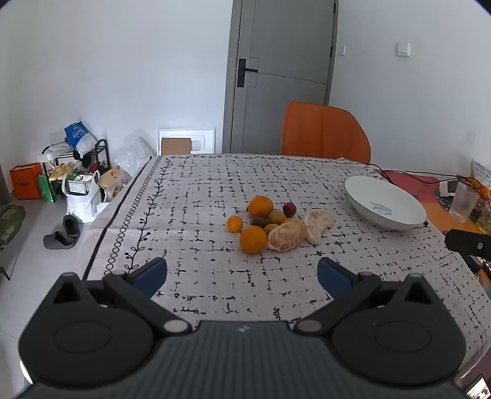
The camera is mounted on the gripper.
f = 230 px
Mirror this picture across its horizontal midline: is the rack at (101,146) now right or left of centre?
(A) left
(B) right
(A) left
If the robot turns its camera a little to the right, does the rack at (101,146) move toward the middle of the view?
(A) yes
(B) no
(B) no
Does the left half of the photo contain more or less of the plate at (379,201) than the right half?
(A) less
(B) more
(A) less
